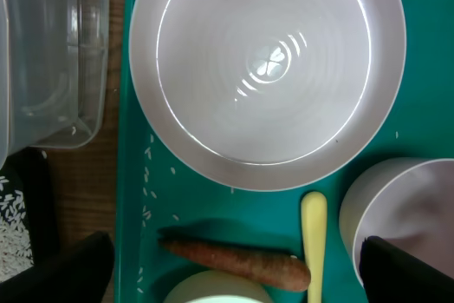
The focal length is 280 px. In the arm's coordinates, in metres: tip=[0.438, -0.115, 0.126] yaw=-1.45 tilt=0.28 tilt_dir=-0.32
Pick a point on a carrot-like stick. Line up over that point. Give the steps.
Carrot-like stick: pixel (237, 260)
Where the gripper would land: (217, 161)
Gap right in the picture ≈ 0.015 m
Gap up in the picture ≈ -0.078 m
Picture right, in the arm's axes = (cos(yaw), sin(yaw)) = (cos(-1.45), sin(-1.45)) = (0.121, -0.993)
Picture up, in the arm's axes = (-sin(yaw), cos(yaw)) = (0.993, 0.121)
Move = gap right · picture right + gap up · picture up = 0.015 · (0.121, -0.993) + (-0.078) · (0.993, 0.121) = (-0.076, -0.024) m
Target = tip + move = (0.438, -0.115) + (-0.076, -0.024) = (0.362, -0.139) m
Distance to move = √((-0.076)² + (-0.024)²) = 0.080 m
Lined up before moving (within 0.02 m)? 0.080 ≥ 0.02, so no
